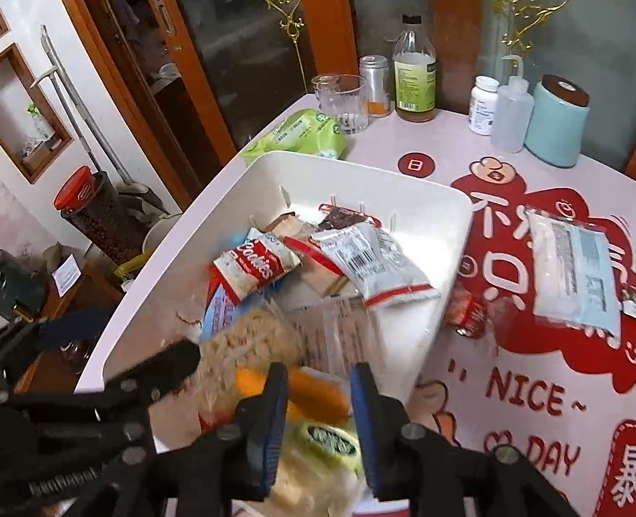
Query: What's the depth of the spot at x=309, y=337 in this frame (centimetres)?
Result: 26.6 cm
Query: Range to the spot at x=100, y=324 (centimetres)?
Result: 17.6 cm
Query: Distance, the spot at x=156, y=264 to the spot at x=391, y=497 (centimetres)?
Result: 43.5 cm
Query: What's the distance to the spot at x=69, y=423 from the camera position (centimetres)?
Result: 7.4 cm
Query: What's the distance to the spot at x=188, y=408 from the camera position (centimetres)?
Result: 27.6 cm
